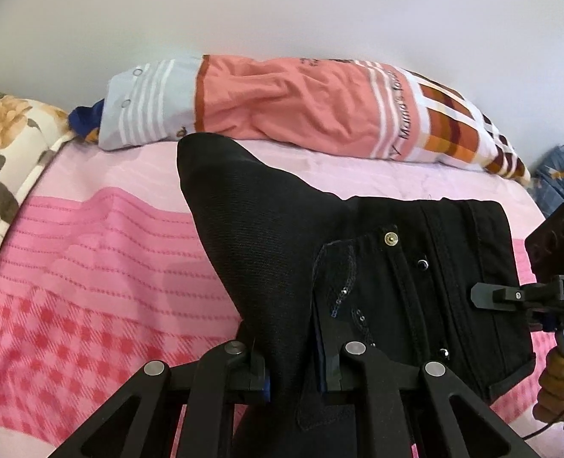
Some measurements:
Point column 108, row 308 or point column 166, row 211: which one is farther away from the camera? point column 166, row 211
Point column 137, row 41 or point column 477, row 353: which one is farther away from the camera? point column 137, row 41
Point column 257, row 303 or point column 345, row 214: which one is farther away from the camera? point column 345, row 214
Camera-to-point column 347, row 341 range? 0.083 m
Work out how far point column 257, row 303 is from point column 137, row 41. 0.508 m
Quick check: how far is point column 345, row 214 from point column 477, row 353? 0.137 m
